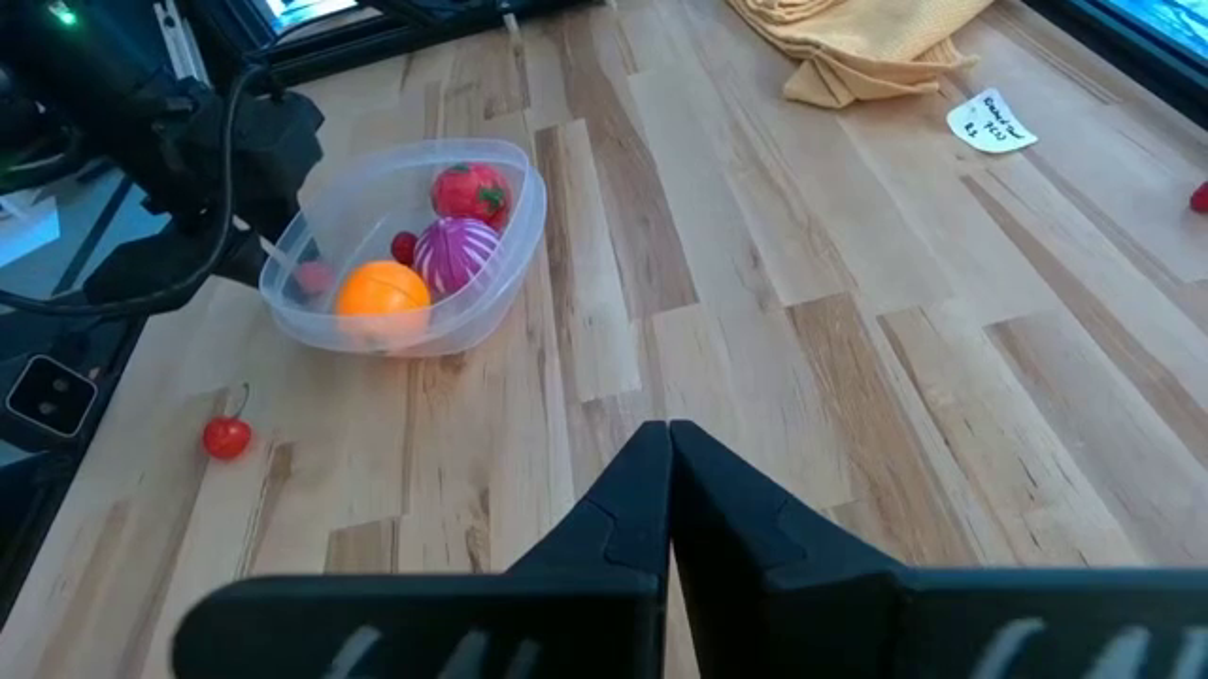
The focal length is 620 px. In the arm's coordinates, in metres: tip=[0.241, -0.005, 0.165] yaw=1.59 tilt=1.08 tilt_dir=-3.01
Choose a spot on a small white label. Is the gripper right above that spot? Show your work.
Small white label: at (984, 121)
Where the gripper would land: (736, 673)
Error right in the image ≈ 0.209 m
Error up in the image ≈ 0.325 m
Image right, in the arm's axes = (cos(yaw), sin(yaw)) = (cos(1.59), sin(1.59)) = (-0.019, 1.000)
Image up, in the arm's axes = (-sin(yaw), cos(yaw)) = (-1.000, -0.019)
Move = error right × image right + error up × image up = 0.209 × (-0.019, 1.000) + 0.325 × (-1.000, -0.019) = (-0.329, 0.203) m
Goal = tip + move = (0.241, -0.005) + (-0.329, 0.203) = (-0.088, 0.198) m
Length of the move = √((-0.329)² + 0.203²) = 0.387 m
Lined up (within 0.02 m)? 0.387 ≥ 0.02, so no
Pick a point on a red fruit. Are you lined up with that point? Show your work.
Red fruit: at (472, 195)
Where the gripper would land: (736, 673)
Error right in the image ≈ -0.131 m
Error up in the image ≈ 0.273 m
Image right, in the arm's axes = (cos(yaw), sin(yaw)) = (cos(1.59), sin(1.59)) = (-0.019, 1.000)
Image up, in the arm's axes = (-sin(yaw), cos(yaw)) = (-1.000, -0.019)
Move = error right × image right + error up × image up = -0.131 × (-0.019, 1.000) + 0.273 × (-1.000, -0.019) = (-0.271, -0.136) m
Goal = tip + move = (0.241, -0.005) + (-0.271, -0.136) = (-0.030, -0.141) m
Length of the move = √((-0.271)² + (-0.136)²) = 0.303 m
Lined up (within 0.02 m)? 0.303 ≥ 0.02, so no
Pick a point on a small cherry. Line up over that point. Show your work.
Small cherry: at (229, 432)
Where the gripper would land: (736, 673)
Error right in the image ≈ -0.274 m
Error up in the image ≈ 0.133 m
Image right, in the arm's axes = (cos(yaw), sin(yaw)) = (cos(1.59), sin(1.59)) = (-0.019, 1.000)
Image up, in the arm's axes = (-sin(yaw), cos(yaw)) = (-1.000, -0.019)
Move = error right × image right + error up × image up = -0.274 × (-0.019, 1.000) + 0.133 × (-1.000, -0.019) = (-0.128, -0.277) m
Goal = tip + move = (0.241, -0.005) + (-0.128, -0.277) = (0.113, -0.282) m
Length of the move = √((-0.128)² + (-0.277)²) = 0.305 m
Already lined up (within 0.02 m)? 0.305 ≥ 0.02, so no
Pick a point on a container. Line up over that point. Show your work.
Container: at (370, 206)
Where the gripper would land: (736, 673)
Error right in the image ≈ -0.220 m
Error up in the image ≈ 0.306 m
Image right, in the arm's axes = (cos(yaw), sin(yaw)) = (cos(1.59), sin(1.59)) = (-0.019, 1.000)
Image up, in the arm's axes = (-sin(yaw), cos(yaw)) = (-1.000, -0.019)
Move = error right × image right + error up × image up = -0.220 × (-0.019, 1.000) + 0.306 × (-1.000, -0.019) = (-0.302, -0.226) m
Goal = tip + move = (0.241, -0.005) + (-0.302, -0.226) = (-0.061, -0.231) m
Length of the move = √((-0.302)² + (-0.226)²) = 0.377 m
Already lined up (within 0.02 m)? 0.377 ≥ 0.02, so no
